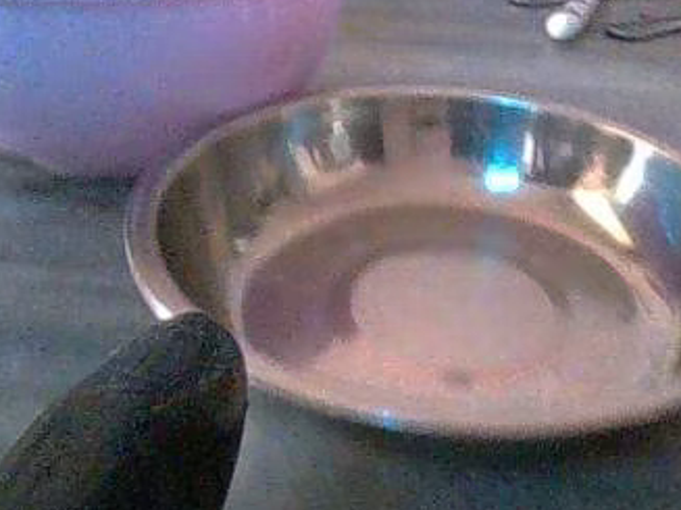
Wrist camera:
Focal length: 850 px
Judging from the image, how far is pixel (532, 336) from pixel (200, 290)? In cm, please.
approximately 7.3 centimetres
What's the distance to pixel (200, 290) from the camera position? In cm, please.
approximately 18.9 centimetres
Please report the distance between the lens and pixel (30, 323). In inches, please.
approximately 7.4 inches
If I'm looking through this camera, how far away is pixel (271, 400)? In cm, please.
approximately 16.6 centimetres
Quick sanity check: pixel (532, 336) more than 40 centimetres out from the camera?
no
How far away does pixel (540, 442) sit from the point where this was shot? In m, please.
approximately 0.157 metres
